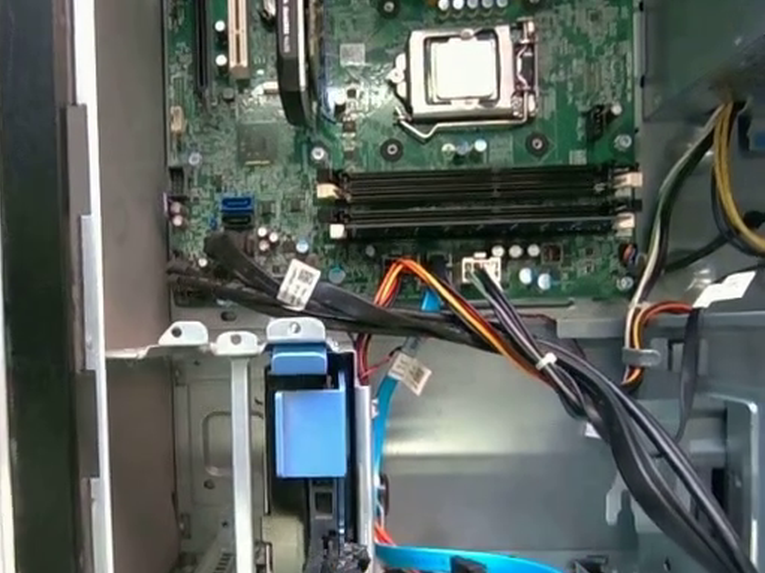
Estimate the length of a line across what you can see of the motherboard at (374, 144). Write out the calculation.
Physical size ≈ 24.2 cm
Endpoints: (168, 144), (634, 144)
Size in pixels = 634 - 168 = 466 px
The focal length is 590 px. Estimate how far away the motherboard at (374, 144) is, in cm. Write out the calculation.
Depth = focal length · physical size / size in pixels = 590 · 24.2 / 466 = 30.6 cm
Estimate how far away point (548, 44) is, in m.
0.303
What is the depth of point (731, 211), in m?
0.271
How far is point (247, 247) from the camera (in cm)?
30.1
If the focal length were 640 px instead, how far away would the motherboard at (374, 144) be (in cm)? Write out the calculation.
Depth = focal length · physical size / size in pixels = 640 · 24.2 / 466 = 33.2 cm
